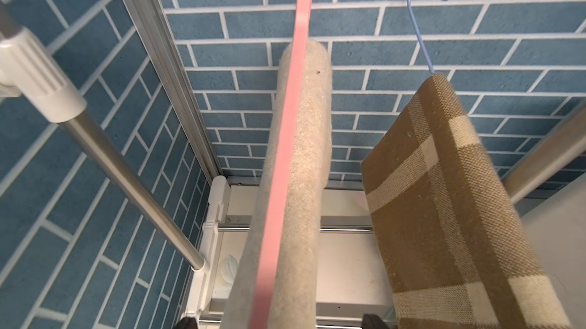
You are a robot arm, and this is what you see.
How far must I push the gripper forward so the fingertips line up with the striped cloth at pixel column 486, row 328 (m)?
Answer: About 0.065 m.
in the cam frame, jaws up or down toward the striped cloth at pixel column 486, row 328
Answer: Down.
side-to-side offset of the striped cloth at pixel column 486, row 328 from fingertips
Report lengths in m.
Answer: Right 0.169 m.
